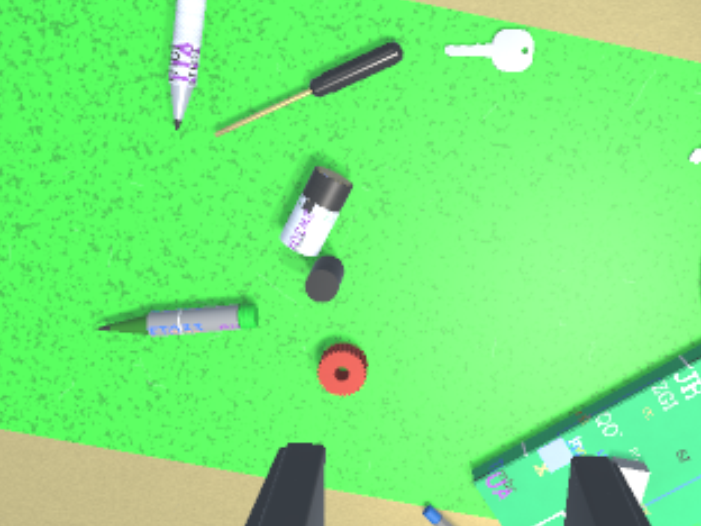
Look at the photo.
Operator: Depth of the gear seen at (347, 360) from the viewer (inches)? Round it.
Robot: 19 inches, roughly.
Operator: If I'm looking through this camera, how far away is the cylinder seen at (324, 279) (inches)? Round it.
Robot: Approximately 18 inches.
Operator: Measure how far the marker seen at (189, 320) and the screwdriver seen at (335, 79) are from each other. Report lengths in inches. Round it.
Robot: ~7 inches
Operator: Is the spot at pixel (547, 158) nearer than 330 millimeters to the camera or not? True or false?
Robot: false
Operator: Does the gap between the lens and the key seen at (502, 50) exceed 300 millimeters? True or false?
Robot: true
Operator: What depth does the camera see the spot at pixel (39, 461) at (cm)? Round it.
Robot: The spot at pixel (39, 461) sits about 54 centimeters away.
